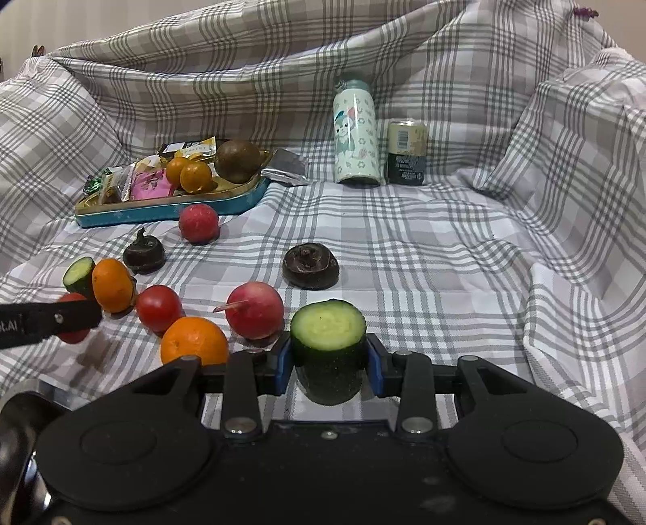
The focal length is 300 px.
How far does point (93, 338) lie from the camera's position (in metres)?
0.172

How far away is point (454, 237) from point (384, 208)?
87 mm

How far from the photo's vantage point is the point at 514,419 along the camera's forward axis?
0.052 metres

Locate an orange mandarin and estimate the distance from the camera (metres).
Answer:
(113, 285), 0.183 metres

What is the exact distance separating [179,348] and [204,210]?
0.557 ft

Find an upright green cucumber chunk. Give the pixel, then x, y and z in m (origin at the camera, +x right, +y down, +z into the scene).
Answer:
(328,351), at (-0.001, 0.033, 0.114)

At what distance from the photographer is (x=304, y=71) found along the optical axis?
38.2 centimetres

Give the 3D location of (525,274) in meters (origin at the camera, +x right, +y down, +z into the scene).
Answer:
(0.158, 0.006, 0.211)

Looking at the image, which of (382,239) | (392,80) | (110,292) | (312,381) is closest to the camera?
(312,381)

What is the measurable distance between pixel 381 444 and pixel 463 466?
0.017 metres

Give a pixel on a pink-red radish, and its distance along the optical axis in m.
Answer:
(254, 310), 0.169 m

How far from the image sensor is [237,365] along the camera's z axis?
0.083m

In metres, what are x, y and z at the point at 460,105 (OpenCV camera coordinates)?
(0.188, -0.235, 0.366)

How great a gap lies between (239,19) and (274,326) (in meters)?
0.450

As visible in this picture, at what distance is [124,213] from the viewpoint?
12.25 inches

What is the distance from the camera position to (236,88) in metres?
0.396

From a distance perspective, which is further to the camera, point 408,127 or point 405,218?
point 408,127

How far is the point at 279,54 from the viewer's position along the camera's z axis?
39.4 cm

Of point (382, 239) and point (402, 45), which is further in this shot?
point (402, 45)

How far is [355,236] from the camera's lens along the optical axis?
0.946 ft
